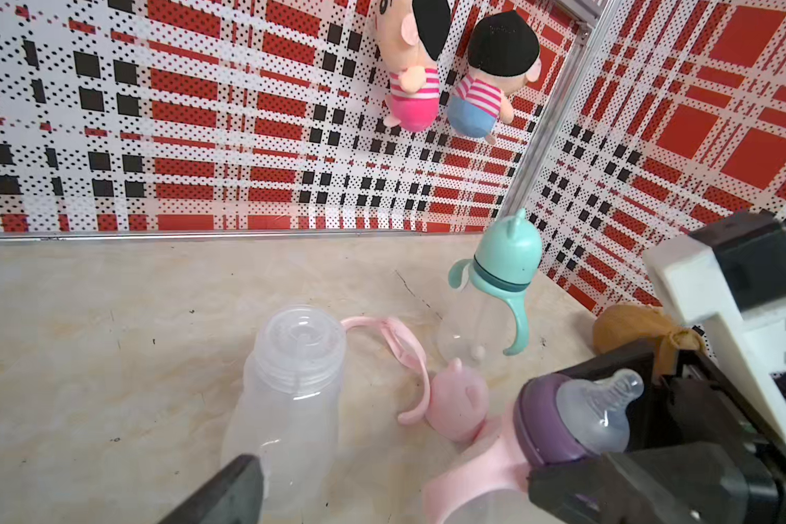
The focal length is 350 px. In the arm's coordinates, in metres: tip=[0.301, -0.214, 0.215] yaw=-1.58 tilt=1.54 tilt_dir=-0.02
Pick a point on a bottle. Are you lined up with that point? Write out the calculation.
Bottle: pixel (287, 405)
Where the gripper would land, going straight down: below the picture
Gap right in the picture ≈ -0.054 m
Gap up in the picture ≈ 0.085 m
Picture right, in the arm's axes = (cos(yaw), sin(yaw)) = (cos(-1.58), sin(-1.58)) = (-0.009, -1.000)
Picture up, in the arm's axes = (-sin(yaw), cos(yaw)) = (1.000, -0.009)
Move = gap right · picture right + gap up · picture up = -0.054 · (-0.009, -1.000) + 0.085 · (1.000, -0.009) = (0.085, 0.053) m
Target = tip + move = (0.301, -0.214) + (0.085, 0.053) = (0.386, -0.161) m
Length of the move = √(0.085² + 0.053²) = 0.100 m
Lined up (within 0.02 m)? 0.100 ≥ 0.02, so no
